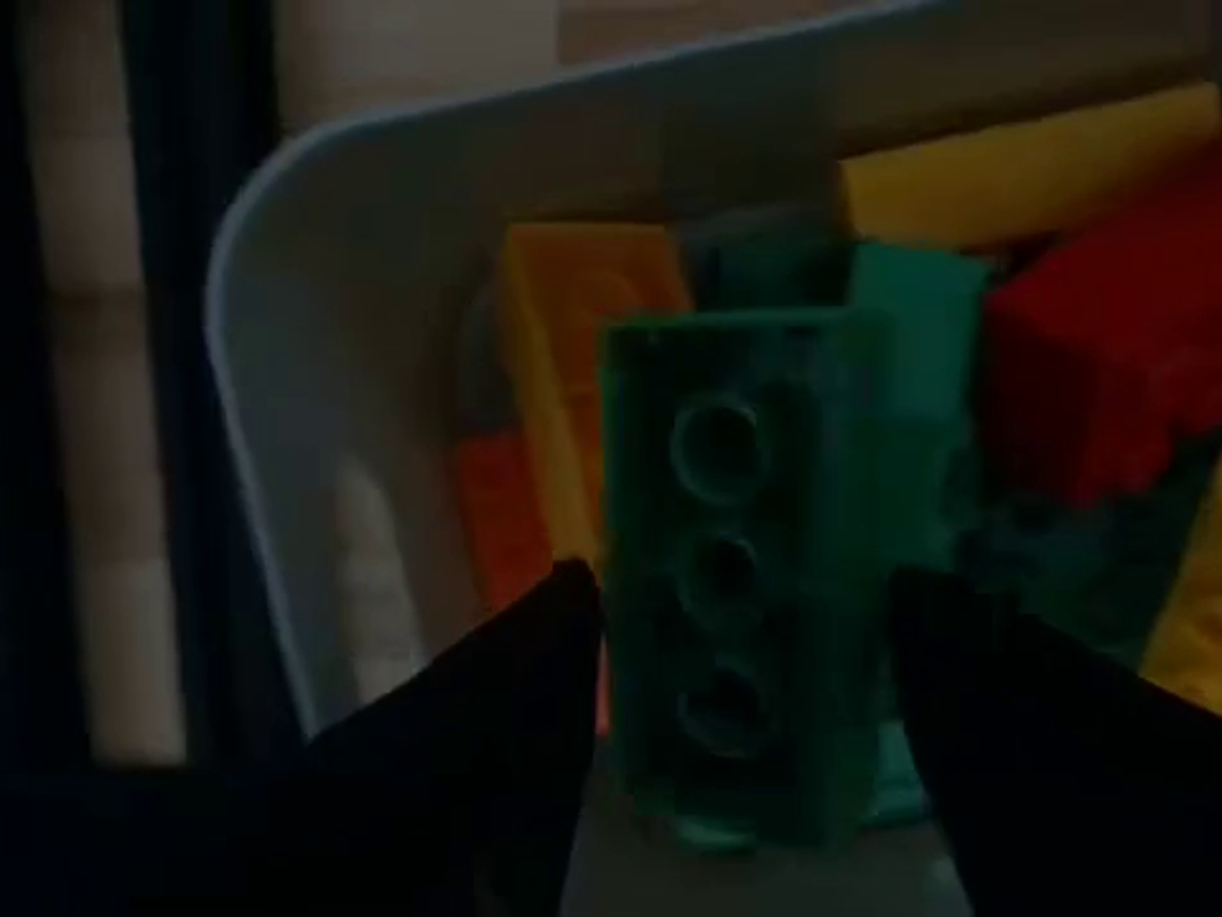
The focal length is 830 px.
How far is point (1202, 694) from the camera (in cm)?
13.0
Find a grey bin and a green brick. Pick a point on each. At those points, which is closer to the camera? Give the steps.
Grey bin: at (711, 128), depth ≈ 12.0 cm
Green brick: at (744, 393), depth ≈ 9.2 cm
Depths: 9.2 < 12.0
Answer: green brick
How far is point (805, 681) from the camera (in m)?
0.09
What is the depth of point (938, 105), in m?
0.13
